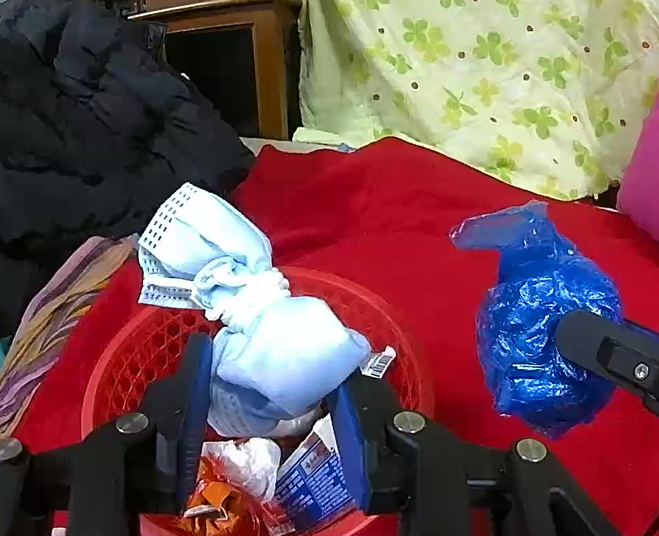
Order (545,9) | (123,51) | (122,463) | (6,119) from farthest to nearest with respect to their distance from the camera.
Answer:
(545,9)
(123,51)
(6,119)
(122,463)

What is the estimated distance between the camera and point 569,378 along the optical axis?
134 mm

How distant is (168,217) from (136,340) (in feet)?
0.72

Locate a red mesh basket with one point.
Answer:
(126,362)

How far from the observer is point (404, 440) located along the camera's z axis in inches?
3.08

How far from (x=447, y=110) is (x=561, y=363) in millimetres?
961

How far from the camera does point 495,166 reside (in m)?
0.97

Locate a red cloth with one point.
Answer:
(432, 214)

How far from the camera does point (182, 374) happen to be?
0.313ft

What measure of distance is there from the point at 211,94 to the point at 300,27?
13.29 inches

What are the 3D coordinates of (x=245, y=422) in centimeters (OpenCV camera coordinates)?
(-2.2, 4.3, 10.9)

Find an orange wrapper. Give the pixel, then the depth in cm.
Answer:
(218, 507), 21.4 cm

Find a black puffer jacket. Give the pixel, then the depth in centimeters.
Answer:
(73, 110), 56.3 centimeters

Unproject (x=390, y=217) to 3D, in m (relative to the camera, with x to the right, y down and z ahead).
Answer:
(0.112, -0.089, 0.741)

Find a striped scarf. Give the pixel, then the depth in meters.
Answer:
(45,335), 0.354 meters

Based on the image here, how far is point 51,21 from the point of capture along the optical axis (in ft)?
1.69

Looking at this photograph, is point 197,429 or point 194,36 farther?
point 194,36

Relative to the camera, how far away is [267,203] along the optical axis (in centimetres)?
72.2

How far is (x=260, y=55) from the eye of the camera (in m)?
0.97

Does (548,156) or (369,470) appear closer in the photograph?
(369,470)

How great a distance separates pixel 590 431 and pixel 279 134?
1.00 metres

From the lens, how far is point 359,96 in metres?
1.12
